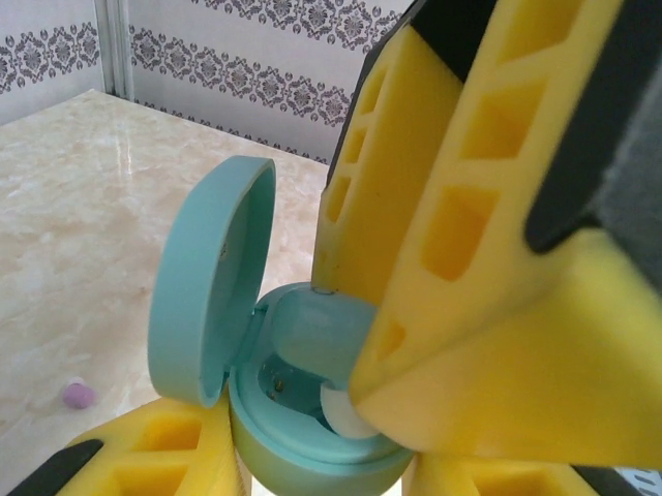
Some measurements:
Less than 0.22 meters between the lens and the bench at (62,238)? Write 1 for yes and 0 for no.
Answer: 0
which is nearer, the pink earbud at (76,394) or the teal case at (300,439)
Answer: The teal case, by the look of it.
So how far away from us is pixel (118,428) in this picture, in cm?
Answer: Looks like 6.5 centimeters.
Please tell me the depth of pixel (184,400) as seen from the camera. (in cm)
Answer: Somewhere near 6.6 centimeters.
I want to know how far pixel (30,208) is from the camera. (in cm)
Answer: It's about 45.9 centimeters away.
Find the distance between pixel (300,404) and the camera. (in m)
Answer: About 0.072 meters from the camera.
